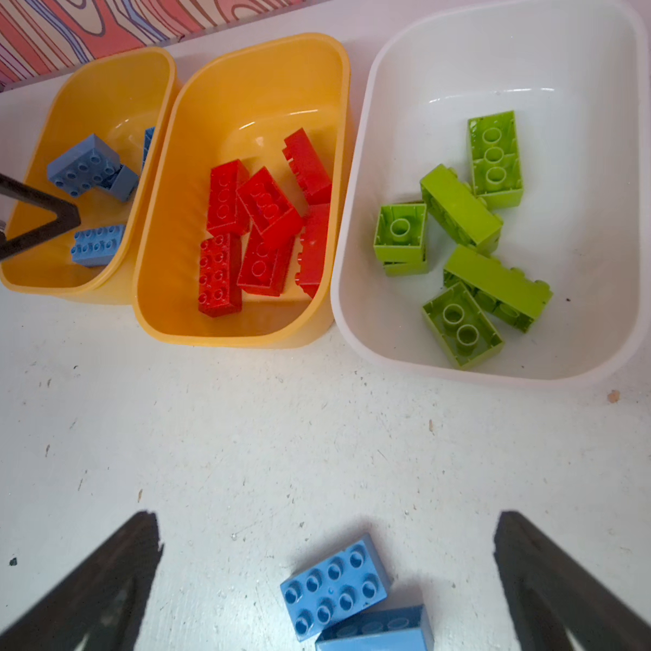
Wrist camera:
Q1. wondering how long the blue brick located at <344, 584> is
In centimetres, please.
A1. 6.7 cm

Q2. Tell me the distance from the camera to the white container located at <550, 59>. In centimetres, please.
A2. 26.6 cm

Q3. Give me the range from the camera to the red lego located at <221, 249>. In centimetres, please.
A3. 32.1 cm

